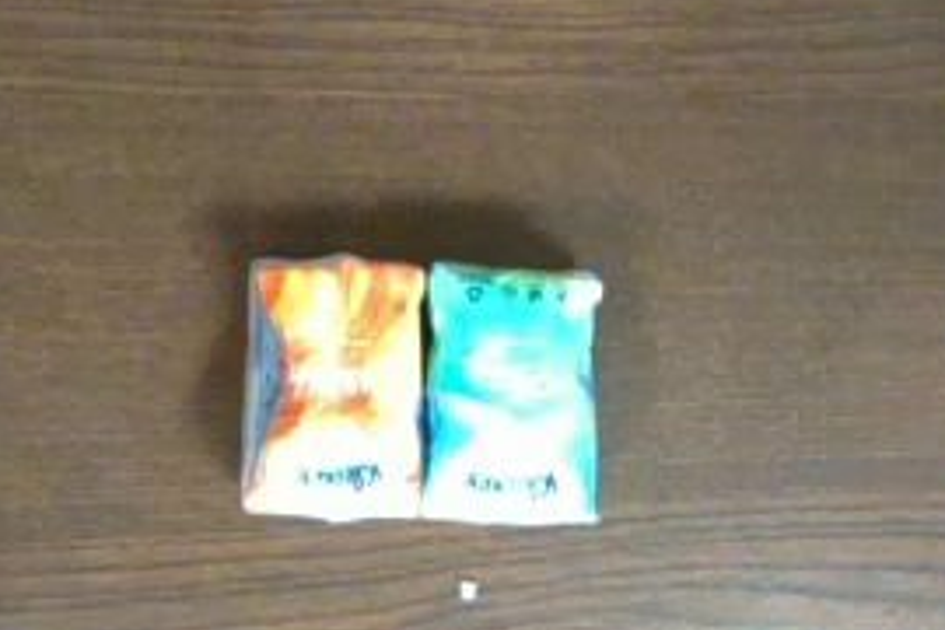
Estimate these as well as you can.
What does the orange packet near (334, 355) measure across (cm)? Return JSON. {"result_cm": 5.0}
